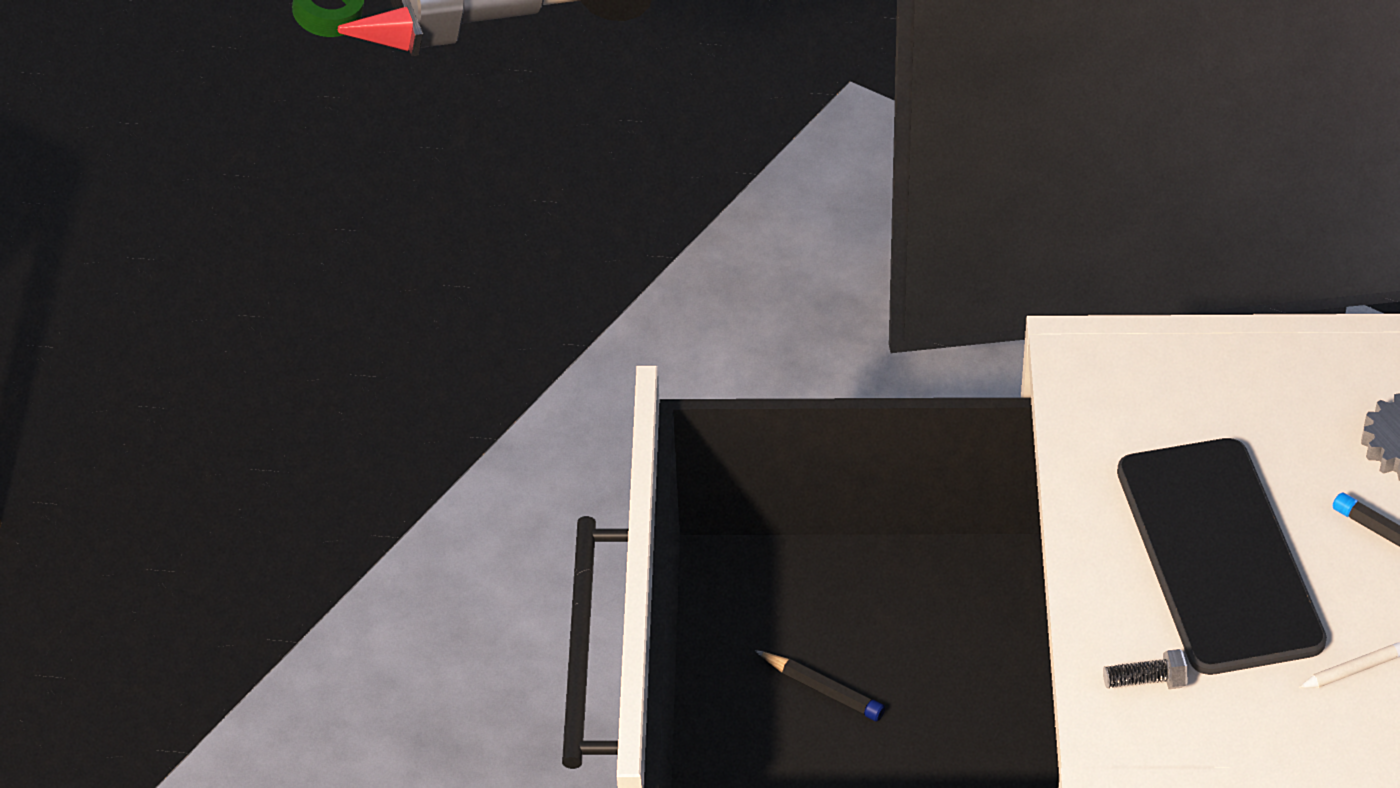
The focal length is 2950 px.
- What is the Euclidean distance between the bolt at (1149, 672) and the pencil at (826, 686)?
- Looks like 0.8 ft.
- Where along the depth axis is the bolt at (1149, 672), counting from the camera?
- It's roughly 4.9 ft from the lens.
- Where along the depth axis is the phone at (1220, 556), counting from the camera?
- 5.1 ft, roughly.
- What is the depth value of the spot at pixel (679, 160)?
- Looks like 10.4 ft.
